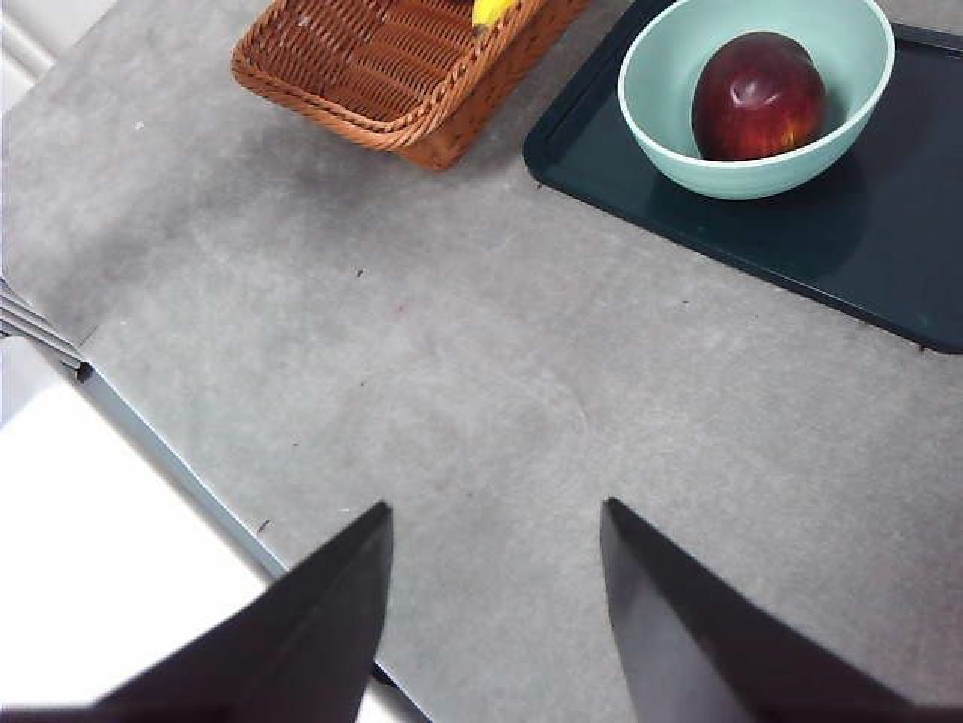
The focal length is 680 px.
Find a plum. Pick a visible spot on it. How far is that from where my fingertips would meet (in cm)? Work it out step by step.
Where the fingertips would meet: pixel (498, 522), depth: about 12.3 cm
Plum: pixel (759, 95), depth: about 30.4 cm
Ahead = object depth - fingertip depth = 30.4 - 12.3 = 18.1 cm
Right of the fingertips: about 11.7 cm
Down from the fingertips: about -14.7 cm
Straight-line distance = sqrt(ahead^2 + right^2 + down^2) = sqrt(18.1^2 + 11.7^2 + (-14.7)^2) = 26.1 cm
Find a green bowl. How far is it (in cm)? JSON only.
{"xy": [661, 92], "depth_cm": 35.8}
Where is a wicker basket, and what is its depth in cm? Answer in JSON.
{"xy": [400, 70], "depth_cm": 47.7}
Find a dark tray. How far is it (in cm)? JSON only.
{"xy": [841, 240], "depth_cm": 32.4}
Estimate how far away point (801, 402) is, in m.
0.301
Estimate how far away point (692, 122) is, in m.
0.342
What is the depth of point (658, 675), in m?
0.092
